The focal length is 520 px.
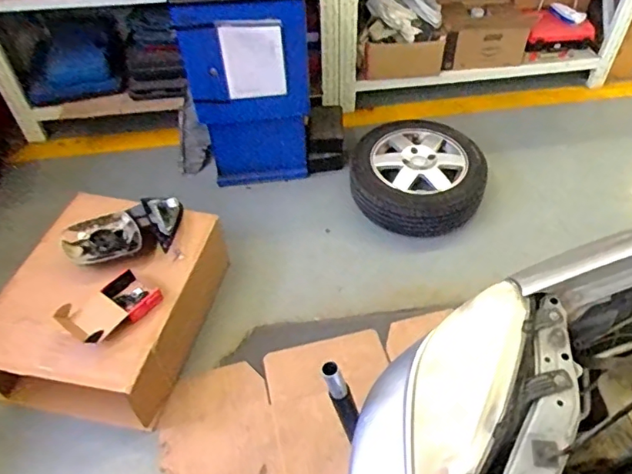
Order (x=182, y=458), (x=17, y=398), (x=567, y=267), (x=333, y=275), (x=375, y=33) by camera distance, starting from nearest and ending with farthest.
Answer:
(x=567, y=267) < (x=182, y=458) < (x=17, y=398) < (x=333, y=275) < (x=375, y=33)

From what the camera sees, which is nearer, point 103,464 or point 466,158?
point 103,464

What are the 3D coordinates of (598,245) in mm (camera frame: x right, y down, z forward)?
(548, 18, 974)

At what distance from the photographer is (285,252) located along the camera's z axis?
218.2 centimetres

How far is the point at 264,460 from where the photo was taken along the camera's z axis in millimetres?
1598

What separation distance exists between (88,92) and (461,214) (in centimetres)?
163.7

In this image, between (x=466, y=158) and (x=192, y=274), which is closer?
(x=192, y=274)

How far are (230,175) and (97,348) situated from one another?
1.070 meters

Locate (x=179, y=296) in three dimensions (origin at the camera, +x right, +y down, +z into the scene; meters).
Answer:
(-0.420, 0.184, 1.677)

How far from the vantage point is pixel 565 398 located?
793mm

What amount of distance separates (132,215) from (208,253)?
0.276 metres

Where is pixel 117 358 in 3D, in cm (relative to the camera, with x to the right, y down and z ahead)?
(-53.7, 32.9, 149.1)

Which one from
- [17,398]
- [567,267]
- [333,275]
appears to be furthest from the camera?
[333,275]

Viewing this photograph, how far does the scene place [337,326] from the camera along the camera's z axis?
6.156 ft

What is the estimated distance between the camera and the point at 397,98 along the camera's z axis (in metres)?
2.608

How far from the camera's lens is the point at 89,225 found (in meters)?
1.707

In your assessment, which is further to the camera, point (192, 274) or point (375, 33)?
point (375, 33)

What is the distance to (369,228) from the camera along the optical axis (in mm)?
2140

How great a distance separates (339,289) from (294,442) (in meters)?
0.602

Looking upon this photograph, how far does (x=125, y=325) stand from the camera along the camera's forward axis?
1542 millimetres

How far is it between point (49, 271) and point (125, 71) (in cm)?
98.7

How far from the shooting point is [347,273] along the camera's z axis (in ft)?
6.775

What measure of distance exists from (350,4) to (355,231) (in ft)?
3.483
